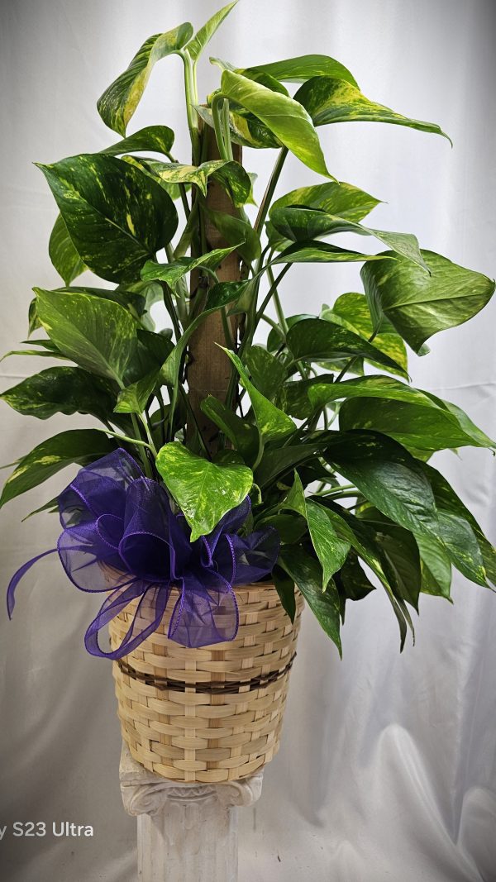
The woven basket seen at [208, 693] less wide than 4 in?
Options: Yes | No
No
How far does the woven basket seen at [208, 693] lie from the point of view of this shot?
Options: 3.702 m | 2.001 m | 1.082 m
1.082 m
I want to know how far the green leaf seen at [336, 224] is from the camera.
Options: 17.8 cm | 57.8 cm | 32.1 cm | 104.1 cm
104.1 cm
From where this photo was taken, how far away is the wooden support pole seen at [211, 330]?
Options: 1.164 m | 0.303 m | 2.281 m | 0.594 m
1.164 m
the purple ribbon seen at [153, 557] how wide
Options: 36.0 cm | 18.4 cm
18.4 cm
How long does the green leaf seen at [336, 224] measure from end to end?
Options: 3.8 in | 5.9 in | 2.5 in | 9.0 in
5.9 in
